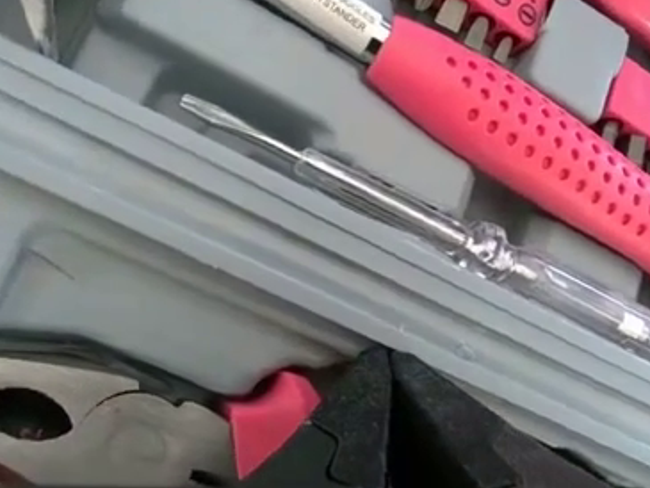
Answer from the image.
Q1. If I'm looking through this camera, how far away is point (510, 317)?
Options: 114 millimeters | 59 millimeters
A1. 114 millimeters

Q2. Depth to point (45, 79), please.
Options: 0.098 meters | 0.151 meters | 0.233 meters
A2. 0.098 meters

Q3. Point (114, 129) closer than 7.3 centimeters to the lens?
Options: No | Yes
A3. No

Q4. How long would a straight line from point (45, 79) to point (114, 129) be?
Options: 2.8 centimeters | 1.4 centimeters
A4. 1.4 centimeters

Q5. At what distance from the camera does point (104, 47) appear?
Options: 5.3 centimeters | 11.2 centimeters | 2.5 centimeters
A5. 11.2 centimeters

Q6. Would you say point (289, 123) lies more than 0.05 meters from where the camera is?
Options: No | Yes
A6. Yes

